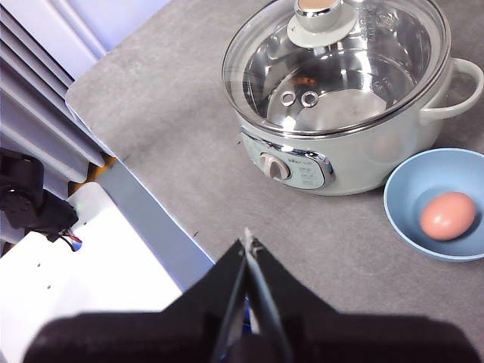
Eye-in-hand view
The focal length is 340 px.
### If you traced a finger across the picture starting from its left side, would it hit the lid after the egg seen at <449, 215>?
no

### Which way would a fan aimed from the lid at the egg seen at <449, 215> push the air, left or right as seen by the camera?
right

